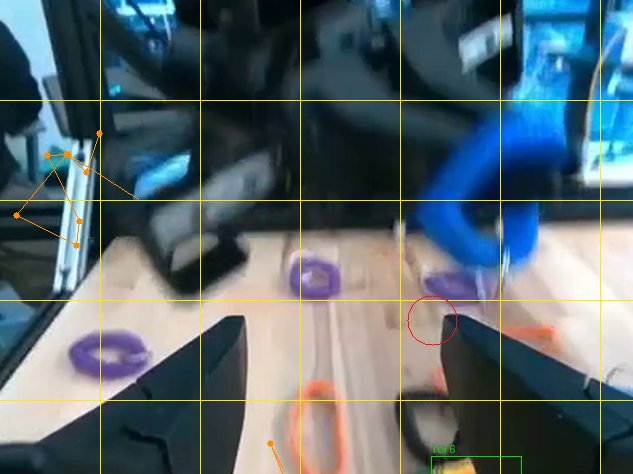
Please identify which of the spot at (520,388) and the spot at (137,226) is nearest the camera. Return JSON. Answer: {"estimate": "spot at (520,388)"}
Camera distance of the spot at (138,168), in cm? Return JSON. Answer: {"estimate_cm": 15.9}
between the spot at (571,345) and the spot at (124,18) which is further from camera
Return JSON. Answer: {"estimate": "spot at (124,18)"}
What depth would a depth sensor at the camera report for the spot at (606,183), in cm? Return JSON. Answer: {"estimate_cm": 62.4}
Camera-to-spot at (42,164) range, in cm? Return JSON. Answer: {"estimate_cm": 149.7}
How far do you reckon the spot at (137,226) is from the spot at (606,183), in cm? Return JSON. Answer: {"estimate_cm": 61.9}
